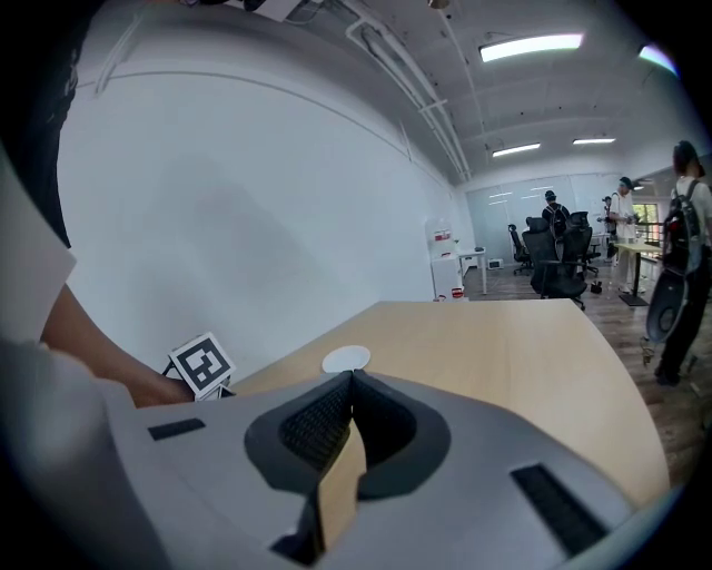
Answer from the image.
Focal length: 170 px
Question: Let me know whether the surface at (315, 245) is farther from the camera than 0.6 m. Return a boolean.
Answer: True

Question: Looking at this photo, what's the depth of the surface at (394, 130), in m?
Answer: 1.477 m

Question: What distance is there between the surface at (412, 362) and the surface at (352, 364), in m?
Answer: 0.173 m

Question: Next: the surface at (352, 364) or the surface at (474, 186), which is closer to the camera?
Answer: The surface at (352, 364)

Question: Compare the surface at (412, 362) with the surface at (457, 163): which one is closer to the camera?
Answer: The surface at (412, 362)

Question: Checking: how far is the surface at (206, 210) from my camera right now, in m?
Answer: 0.411 m

